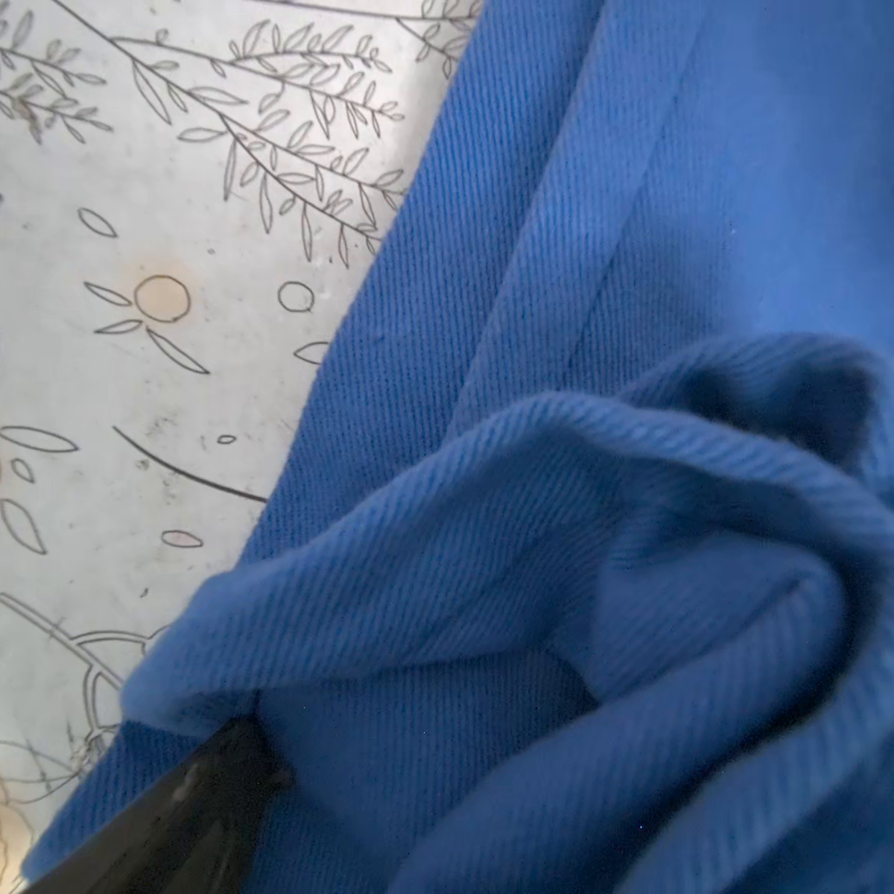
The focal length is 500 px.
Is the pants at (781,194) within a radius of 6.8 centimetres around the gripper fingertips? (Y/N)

N.

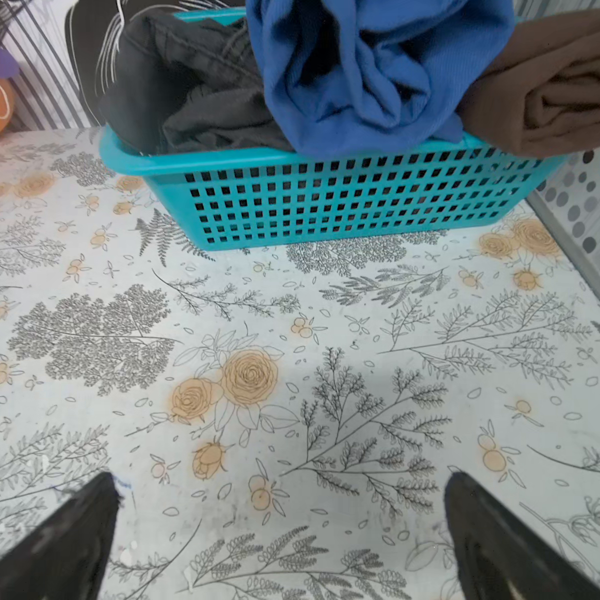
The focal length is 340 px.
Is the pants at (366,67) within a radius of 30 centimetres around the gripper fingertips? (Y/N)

Y.

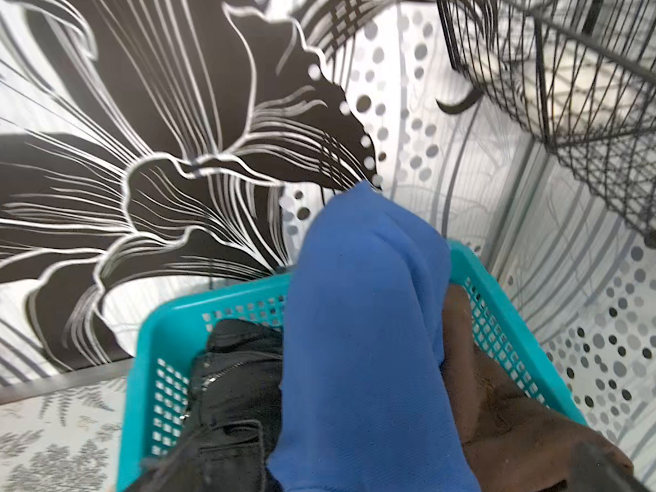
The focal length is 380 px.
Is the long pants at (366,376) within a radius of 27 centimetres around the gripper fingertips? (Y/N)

Y.

